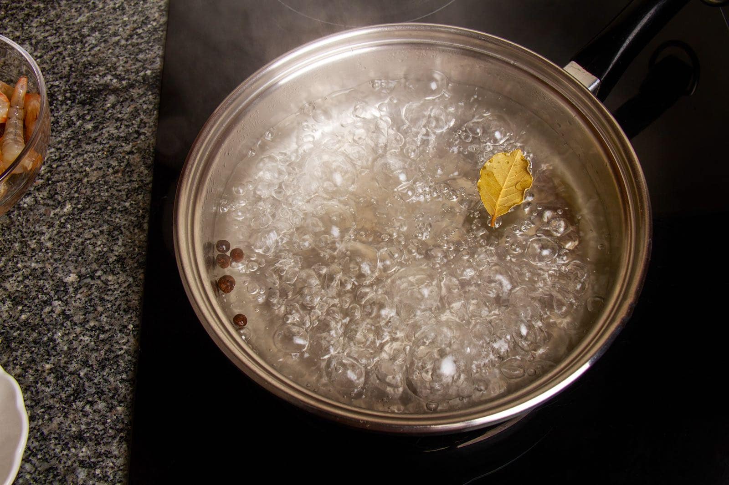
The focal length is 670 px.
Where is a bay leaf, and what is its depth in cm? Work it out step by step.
Position in the image: (504, 183)
Edge pixels: (490, 225), (518, 149)
Apparent span = sqrt((518 - 490)^2 + (225 - 149)^2) = 81 px
Physical span: about 4.7 cm
Depth = focal length * physical span / apparent span = 670 * 4.7 / 81 = 38.9 cm
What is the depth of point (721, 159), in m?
0.46
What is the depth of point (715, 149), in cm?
45.7
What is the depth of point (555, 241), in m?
0.40
